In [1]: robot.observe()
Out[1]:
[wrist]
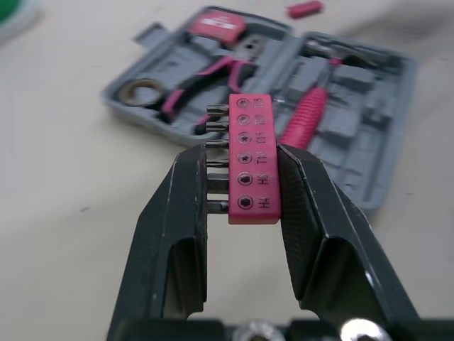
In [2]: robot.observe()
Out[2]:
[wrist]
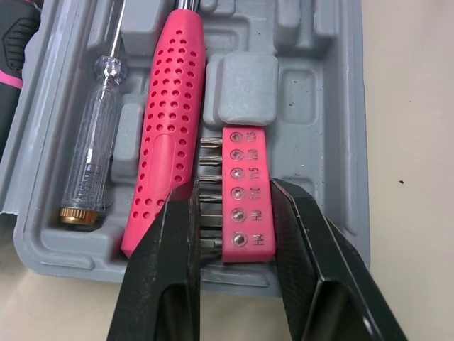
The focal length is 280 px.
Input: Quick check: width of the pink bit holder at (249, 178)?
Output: I'd put it at 1.6 centimetres.
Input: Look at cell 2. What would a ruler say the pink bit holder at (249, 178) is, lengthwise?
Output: Somewhere around 4.7 centimetres.
